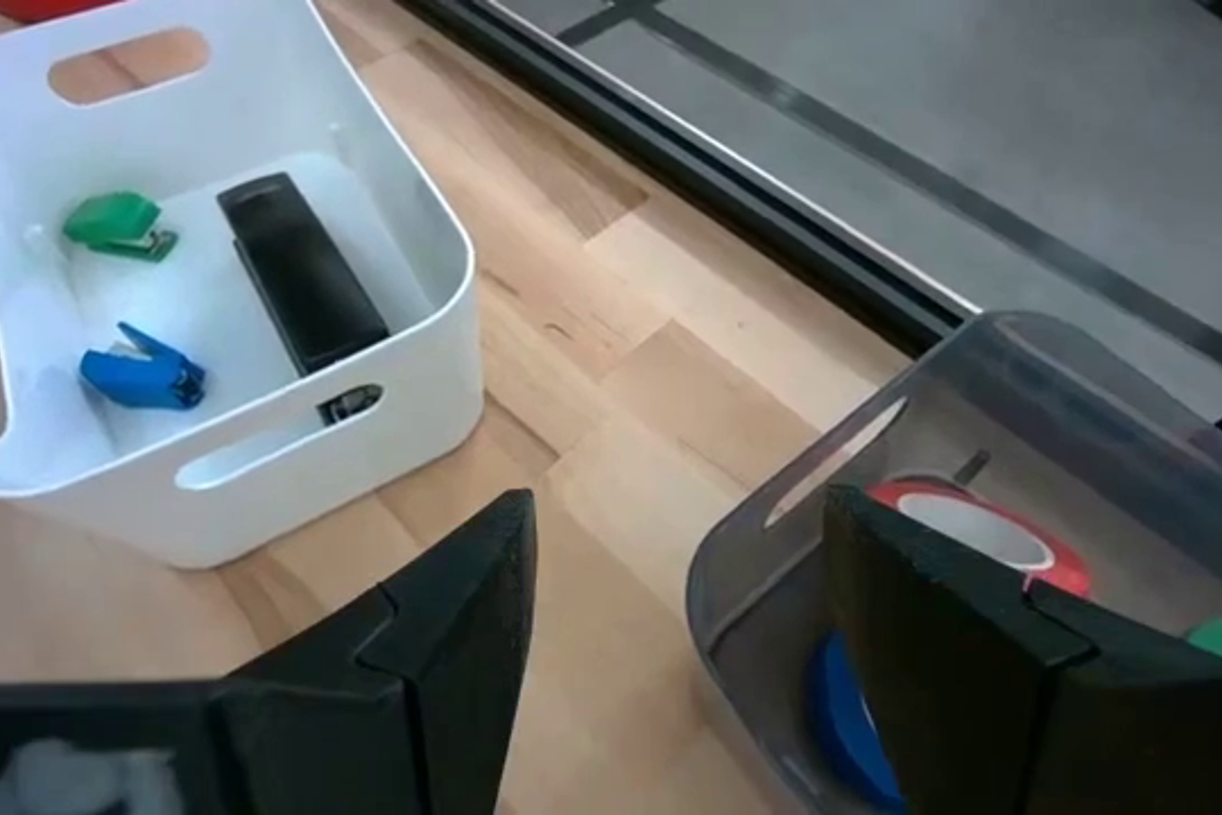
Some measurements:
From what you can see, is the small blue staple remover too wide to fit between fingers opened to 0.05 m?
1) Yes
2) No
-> 2
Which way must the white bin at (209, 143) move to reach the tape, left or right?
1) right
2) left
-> 1
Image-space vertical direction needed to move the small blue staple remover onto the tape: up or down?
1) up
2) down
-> 2
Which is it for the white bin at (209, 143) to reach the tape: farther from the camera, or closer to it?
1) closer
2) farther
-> 1
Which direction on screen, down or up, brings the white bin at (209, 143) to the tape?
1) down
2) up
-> 1
